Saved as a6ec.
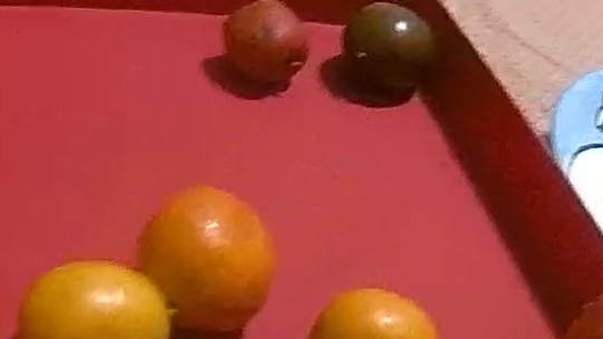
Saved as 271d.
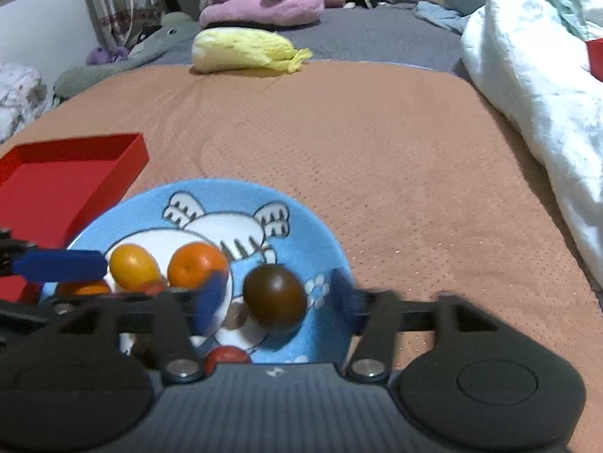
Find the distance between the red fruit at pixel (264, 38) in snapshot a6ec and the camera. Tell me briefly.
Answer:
Depth: 0.311 metres.
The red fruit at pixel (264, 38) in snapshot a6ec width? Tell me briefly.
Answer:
roughly 0.032 metres
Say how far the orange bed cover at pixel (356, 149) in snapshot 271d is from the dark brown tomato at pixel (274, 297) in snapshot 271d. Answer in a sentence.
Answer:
I get 0.202 metres.
